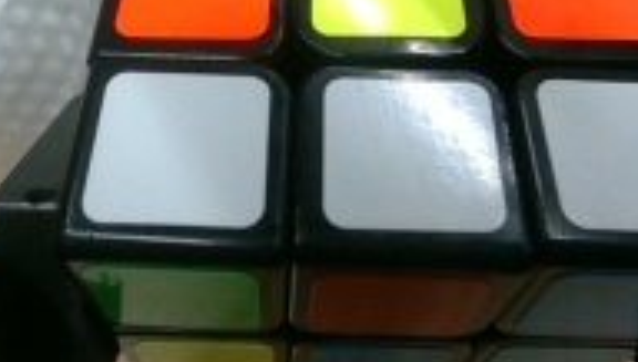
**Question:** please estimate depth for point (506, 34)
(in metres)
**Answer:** The depth is 0.070 metres.

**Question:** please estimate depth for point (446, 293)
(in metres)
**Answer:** The depth is 0.066 metres.

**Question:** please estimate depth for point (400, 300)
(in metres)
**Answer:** The depth is 0.067 metres.

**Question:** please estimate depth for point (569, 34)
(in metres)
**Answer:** The depth is 0.071 metres.

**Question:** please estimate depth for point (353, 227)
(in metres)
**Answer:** The depth is 0.061 metres.

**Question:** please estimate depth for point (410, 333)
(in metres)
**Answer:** The depth is 0.075 metres.

